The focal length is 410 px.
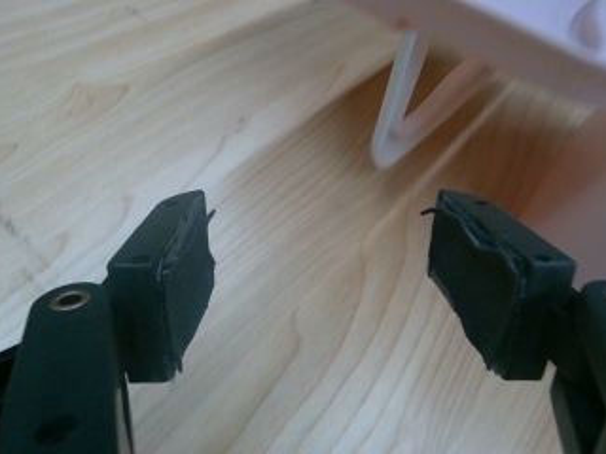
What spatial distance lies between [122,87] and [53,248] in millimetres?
106

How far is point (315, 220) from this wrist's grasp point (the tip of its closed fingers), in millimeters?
106

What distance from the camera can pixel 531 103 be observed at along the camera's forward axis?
1.086 feet

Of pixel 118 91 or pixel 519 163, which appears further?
pixel 519 163

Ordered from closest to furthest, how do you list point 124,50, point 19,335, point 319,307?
point 19,335 → point 319,307 → point 124,50

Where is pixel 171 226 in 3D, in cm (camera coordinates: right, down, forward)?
(-2.8, 0.0, 8.7)

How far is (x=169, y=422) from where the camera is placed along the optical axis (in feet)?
0.50

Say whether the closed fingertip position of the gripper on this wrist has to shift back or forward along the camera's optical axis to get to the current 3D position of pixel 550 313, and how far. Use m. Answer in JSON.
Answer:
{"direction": "back", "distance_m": 0.036}

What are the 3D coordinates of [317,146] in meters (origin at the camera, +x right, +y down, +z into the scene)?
(0.008, -0.048, 0.246)

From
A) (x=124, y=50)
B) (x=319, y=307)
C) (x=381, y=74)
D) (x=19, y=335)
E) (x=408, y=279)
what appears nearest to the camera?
(x=19, y=335)

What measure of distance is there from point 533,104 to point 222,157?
0.843ft

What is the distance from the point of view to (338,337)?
0.19m

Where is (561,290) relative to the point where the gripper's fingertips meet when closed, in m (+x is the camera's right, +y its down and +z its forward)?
(0.040, 0.009, -0.037)

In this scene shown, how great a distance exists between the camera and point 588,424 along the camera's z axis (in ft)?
0.21

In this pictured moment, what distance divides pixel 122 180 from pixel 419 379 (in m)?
0.17

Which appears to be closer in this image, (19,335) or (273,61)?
(19,335)

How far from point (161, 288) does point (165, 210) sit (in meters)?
0.03

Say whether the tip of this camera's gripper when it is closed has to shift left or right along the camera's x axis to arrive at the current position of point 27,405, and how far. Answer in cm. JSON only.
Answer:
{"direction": "left", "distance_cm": 4.1}

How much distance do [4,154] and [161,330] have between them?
17.3 centimetres

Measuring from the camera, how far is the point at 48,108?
0.693 ft

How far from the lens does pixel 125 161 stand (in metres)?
0.21

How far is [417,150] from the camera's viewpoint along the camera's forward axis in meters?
0.27

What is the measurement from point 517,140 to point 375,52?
0.404ft

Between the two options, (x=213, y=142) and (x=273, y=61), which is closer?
(x=213, y=142)

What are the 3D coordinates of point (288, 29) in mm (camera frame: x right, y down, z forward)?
(-11, -145, 300)

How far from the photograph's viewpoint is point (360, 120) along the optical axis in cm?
26.8

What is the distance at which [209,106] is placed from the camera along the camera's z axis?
24.0cm
